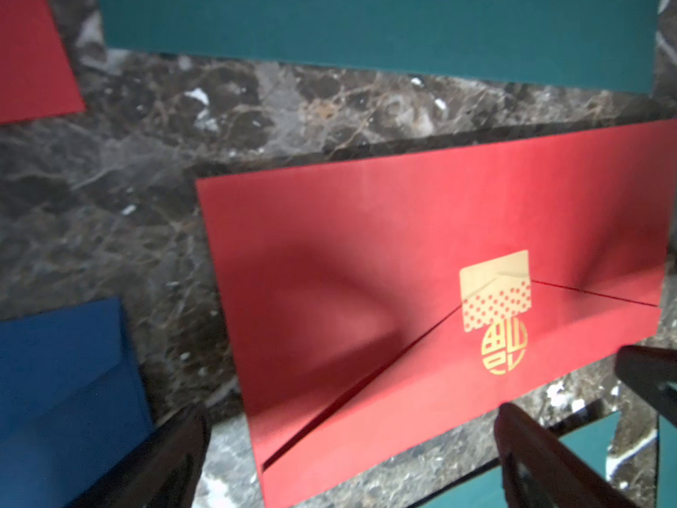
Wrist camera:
Which is the far one, the spot at pixel (38, 175) or the spot at pixel (602, 16)?
The spot at pixel (602, 16).

Camera distance of the spot at pixel (285, 115)?
Roughly 3.6 inches.

What depth does the camera see the spot at pixel (166, 223) at?
Roughly 3.4 inches.

